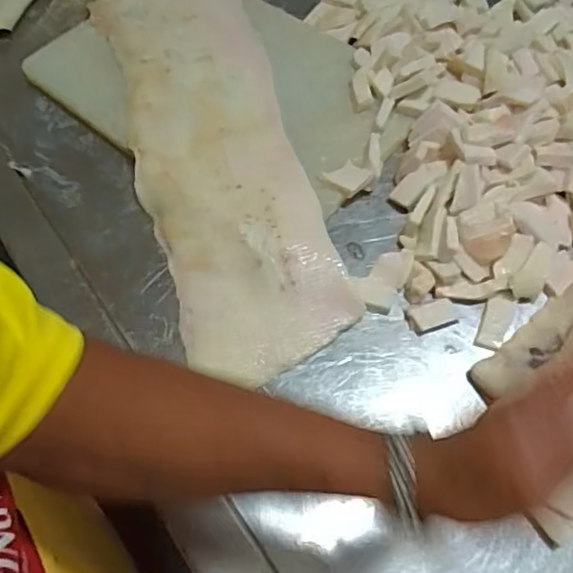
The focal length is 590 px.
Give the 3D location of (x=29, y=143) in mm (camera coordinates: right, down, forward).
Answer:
(-297, -165, 654)

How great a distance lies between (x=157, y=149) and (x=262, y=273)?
0.187m

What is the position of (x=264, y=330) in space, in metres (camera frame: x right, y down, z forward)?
(-0.022, 0.041, 0.562)

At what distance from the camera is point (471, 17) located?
714 mm

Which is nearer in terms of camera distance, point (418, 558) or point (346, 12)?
point (418, 558)

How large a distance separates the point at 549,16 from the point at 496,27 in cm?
7.1

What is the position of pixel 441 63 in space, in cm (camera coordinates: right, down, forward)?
(18.4, -26.6, 69.1)

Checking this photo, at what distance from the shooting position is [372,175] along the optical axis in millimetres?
618

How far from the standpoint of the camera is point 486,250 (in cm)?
56.6

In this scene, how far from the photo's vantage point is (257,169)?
608 millimetres

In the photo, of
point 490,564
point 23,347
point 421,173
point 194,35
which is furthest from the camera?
point 194,35

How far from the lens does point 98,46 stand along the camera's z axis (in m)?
0.710

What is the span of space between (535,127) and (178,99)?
38.3 centimetres

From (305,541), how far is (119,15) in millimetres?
634

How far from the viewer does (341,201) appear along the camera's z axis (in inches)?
24.51

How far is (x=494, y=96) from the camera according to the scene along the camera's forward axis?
0.634 meters

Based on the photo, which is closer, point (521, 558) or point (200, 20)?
point (521, 558)

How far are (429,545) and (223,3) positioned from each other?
647 millimetres

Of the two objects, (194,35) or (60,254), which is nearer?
(60,254)

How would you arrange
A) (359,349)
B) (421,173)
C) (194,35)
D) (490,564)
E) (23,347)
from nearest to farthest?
(23,347)
(490,564)
(359,349)
(421,173)
(194,35)

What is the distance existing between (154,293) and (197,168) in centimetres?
14.1

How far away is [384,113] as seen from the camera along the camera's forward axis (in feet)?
2.148

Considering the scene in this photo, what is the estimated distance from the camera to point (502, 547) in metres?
0.489
